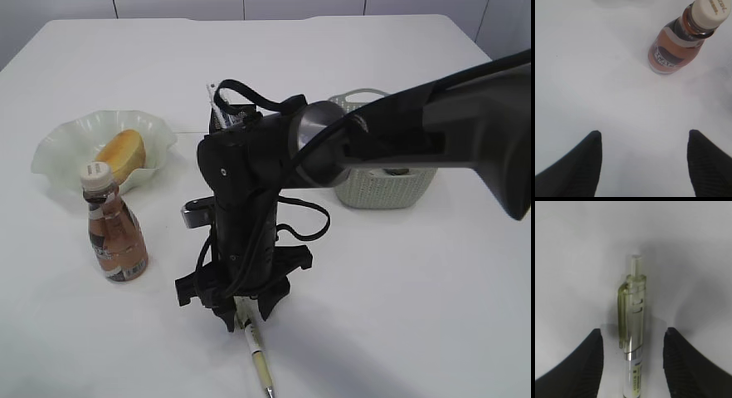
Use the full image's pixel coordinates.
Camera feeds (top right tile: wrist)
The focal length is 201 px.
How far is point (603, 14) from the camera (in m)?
0.321
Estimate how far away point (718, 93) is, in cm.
33.9
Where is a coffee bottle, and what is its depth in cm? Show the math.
Position in the image: (685, 39)
Edge pixels: (673, 20), (702, 44)
Apparent size = √((702 - 673)² + (44 - 20)²) = 38 px
True size ≈ 4.2 cm
Distance from the camera = focal length · true size / apparent size = 201 · 4.2 / 38 = 22.2 cm
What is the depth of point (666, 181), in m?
0.304
